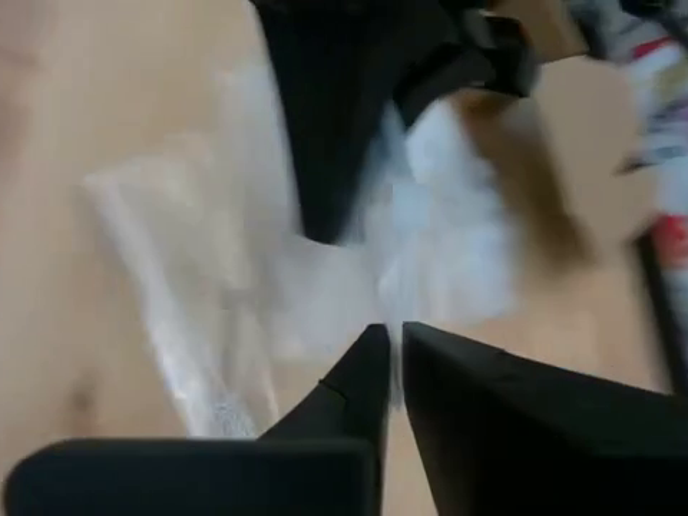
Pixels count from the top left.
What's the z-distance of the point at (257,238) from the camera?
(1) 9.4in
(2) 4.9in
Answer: (1) 9.4in
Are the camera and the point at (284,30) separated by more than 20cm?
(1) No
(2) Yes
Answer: (1) No
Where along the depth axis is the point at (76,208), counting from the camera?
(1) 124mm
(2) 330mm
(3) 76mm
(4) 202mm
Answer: (4) 202mm
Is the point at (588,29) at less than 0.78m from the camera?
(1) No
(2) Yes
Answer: (2) Yes
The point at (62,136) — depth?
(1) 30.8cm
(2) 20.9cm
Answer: (2) 20.9cm
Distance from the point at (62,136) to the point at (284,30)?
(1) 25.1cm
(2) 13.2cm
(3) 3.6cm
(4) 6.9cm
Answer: (2) 13.2cm
